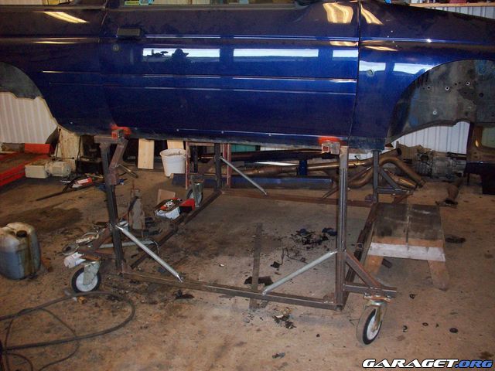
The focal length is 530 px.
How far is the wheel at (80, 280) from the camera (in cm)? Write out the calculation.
Endpoints: (71, 280), (101, 280)
True size ≈ 16.3 cm
Apparent size = 101 − 71 = 30 px
Distance from the camera = focal length × true size / apparent size = 530 × 16.3 / 30 = 288.0 cm
